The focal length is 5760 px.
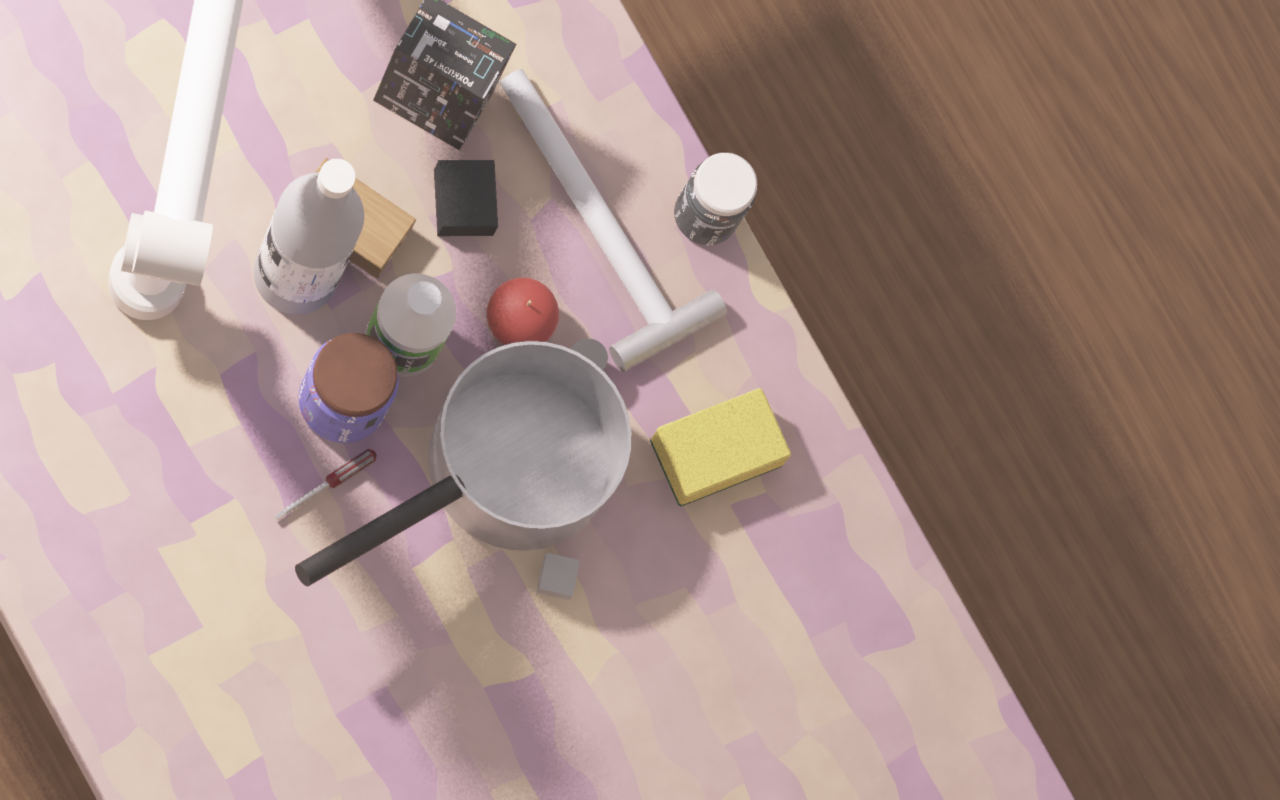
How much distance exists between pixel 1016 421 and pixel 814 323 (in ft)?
0.766

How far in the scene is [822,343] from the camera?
19.562ft

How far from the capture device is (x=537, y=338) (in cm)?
513.8

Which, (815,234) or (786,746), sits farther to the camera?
(815,234)

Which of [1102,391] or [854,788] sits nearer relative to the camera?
[854,788]

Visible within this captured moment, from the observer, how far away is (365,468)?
511.9 cm

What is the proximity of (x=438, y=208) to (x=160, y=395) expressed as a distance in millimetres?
305

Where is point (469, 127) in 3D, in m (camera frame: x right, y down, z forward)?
(-0.152, -0.244, 5.152)

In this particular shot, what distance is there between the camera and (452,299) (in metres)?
5.077

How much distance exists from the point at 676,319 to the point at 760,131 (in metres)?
0.856

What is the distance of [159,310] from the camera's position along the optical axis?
5.098 metres

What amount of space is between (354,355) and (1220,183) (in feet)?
4.468

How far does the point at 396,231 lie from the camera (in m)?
5.152

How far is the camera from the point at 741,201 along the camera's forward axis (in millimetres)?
5142

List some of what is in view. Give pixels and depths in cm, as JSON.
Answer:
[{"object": "sponge", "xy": [720, 447], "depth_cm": 514.6}]

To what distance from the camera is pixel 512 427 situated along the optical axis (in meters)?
5.155

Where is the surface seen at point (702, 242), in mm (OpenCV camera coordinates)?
(57, -143, 5223)
